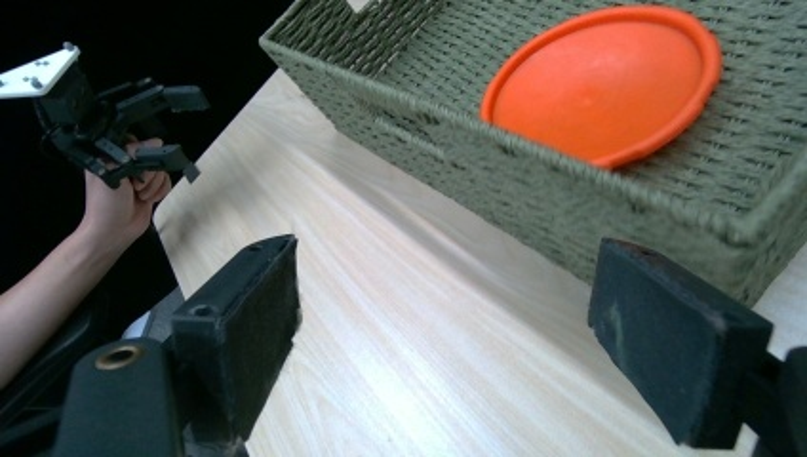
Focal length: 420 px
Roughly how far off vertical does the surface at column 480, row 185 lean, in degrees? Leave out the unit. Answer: 4
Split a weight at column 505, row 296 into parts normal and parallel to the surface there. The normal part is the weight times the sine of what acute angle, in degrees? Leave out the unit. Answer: 90
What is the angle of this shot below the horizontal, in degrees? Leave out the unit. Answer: 47
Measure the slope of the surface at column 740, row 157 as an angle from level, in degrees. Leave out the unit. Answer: 1
